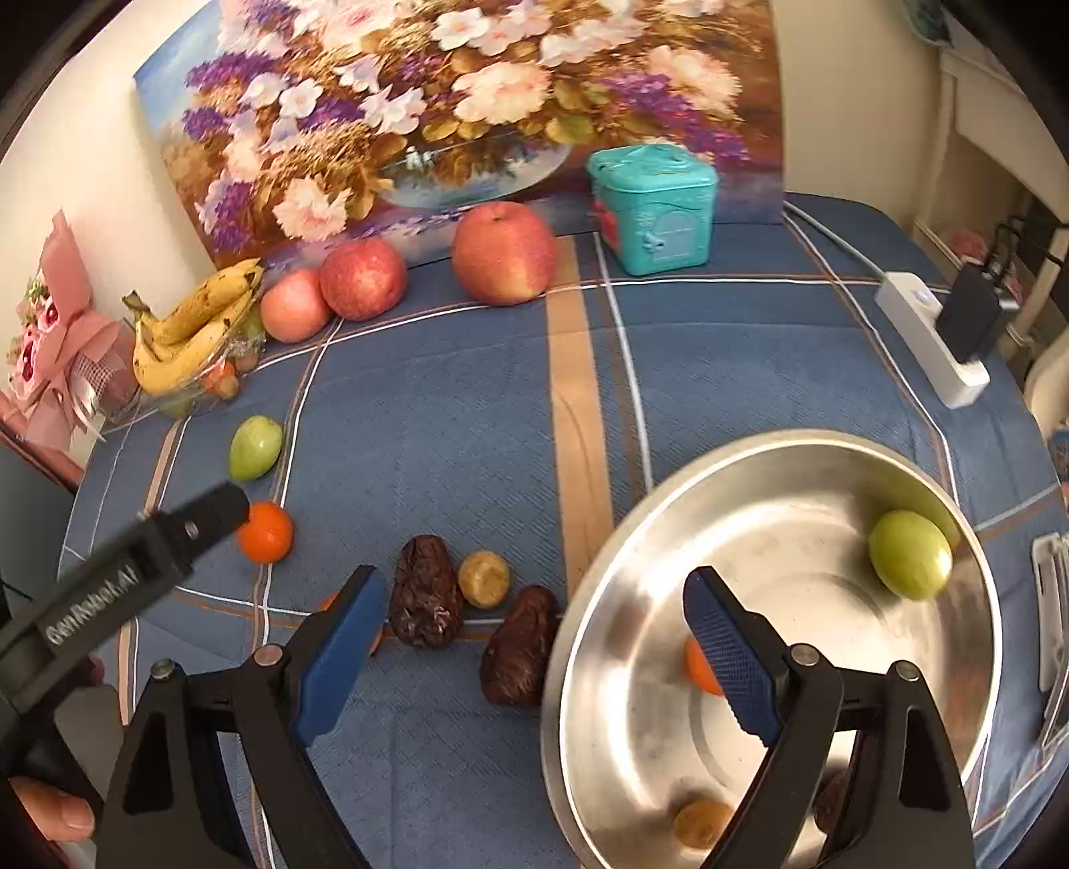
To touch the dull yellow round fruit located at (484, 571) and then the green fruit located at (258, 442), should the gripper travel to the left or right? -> left
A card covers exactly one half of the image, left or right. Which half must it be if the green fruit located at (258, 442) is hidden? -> left
